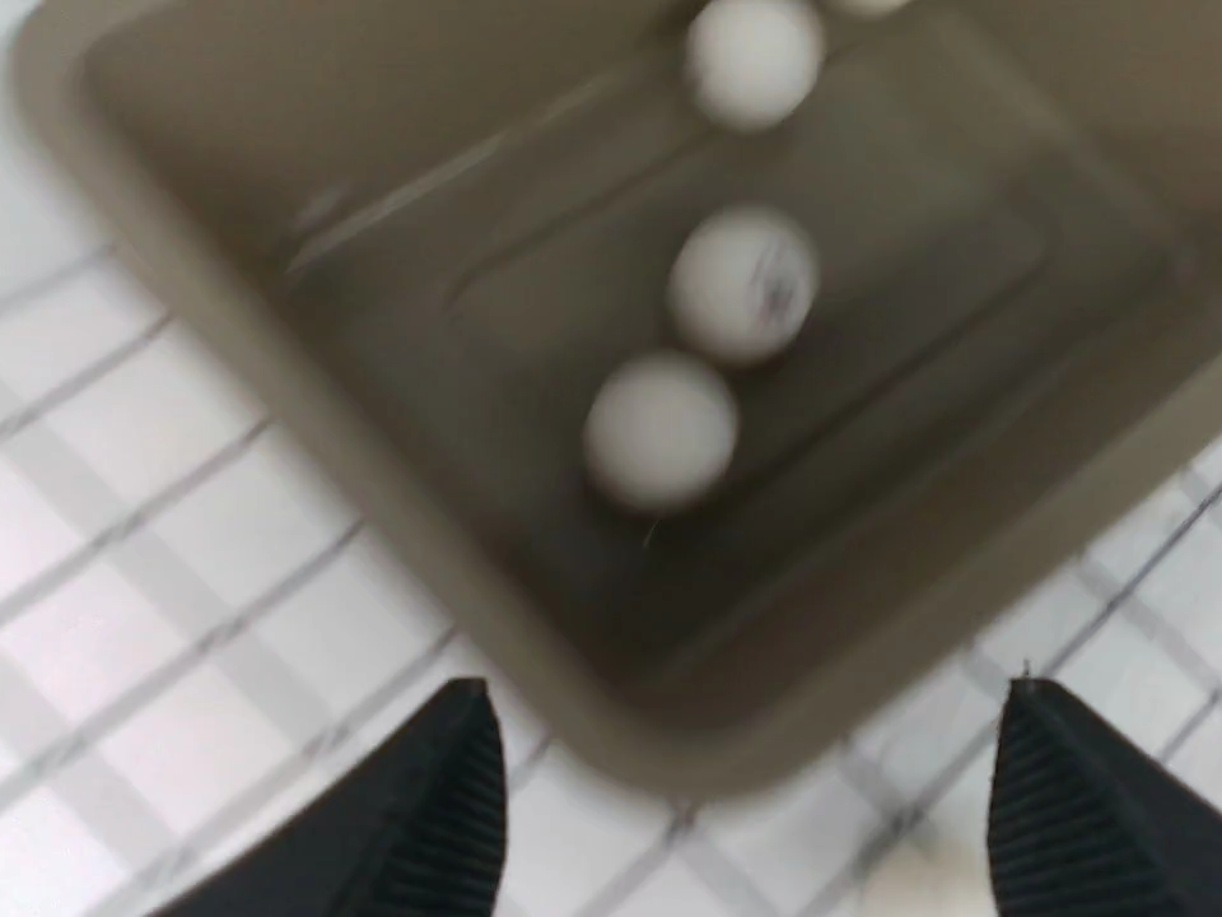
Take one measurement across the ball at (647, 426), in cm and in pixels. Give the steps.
True span: about 4.0 cm
Opposite edges: (594, 402), (728, 464)
Span in pixels = sqrt((728 - 594)^2 + (464 - 402)^2) = 148 px
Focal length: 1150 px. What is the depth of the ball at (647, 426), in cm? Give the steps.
Depth = focal length * true span / span in pixels = 1150 * 4.0 / 148 = 31.1 cm
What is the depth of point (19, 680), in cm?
27.2
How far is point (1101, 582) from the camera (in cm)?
33.4
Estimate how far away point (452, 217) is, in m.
0.327
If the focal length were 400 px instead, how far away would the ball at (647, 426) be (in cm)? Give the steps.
Depth = focal length * true span / span in pixels = 400 * 4.0 / 148 = 10.8 cm
